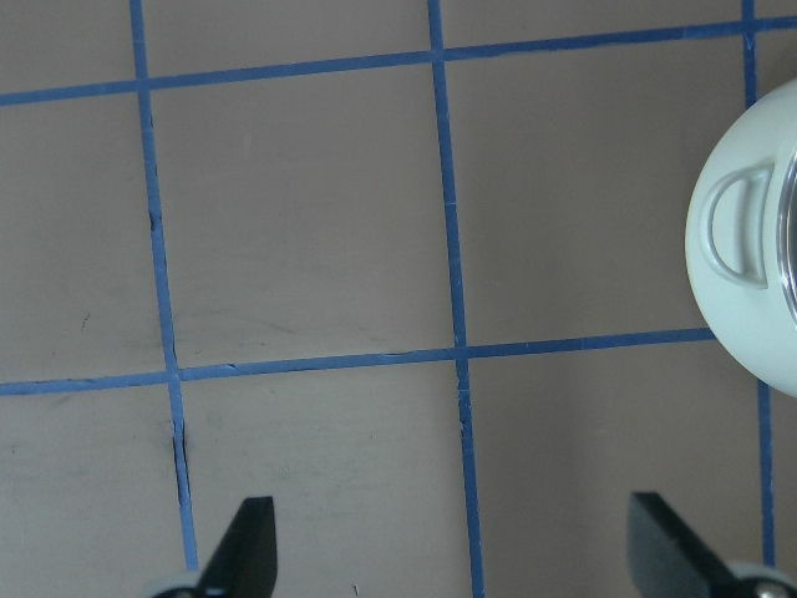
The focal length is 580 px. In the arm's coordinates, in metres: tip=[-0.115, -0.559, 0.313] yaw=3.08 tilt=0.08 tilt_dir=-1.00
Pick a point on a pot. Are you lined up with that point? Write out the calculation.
Pot: at (742, 211)
Going straight down, the gripper lands at: (434, 354)
Gap right in the image ≈ 0.185 m
Gap up in the image ≈ 0.103 m
Image right, in the arm's axes = (cos(yaw), sin(yaw)) = (cos(3.08), sin(3.08)) = (-0.998, 0.062)
Image up, in the arm's axes = (-sin(yaw), cos(yaw)) = (-0.062, -0.998)
Move = gap right × image right + gap up × image up = 0.185 × (-0.998, 0.062) + 0.103 × (-0.062, -0.998) = (-0.191, -0.091) m
Target = tip + move = (-0.115, -0.559) + (-0.191, -0.091) = (-0.306, -0.650) m
Length of the move = √((-0.191)² + (-0.091)²) = 0.212 m
Lined up (within 0.02 m)? 0.212 ≥ 0.02, so no
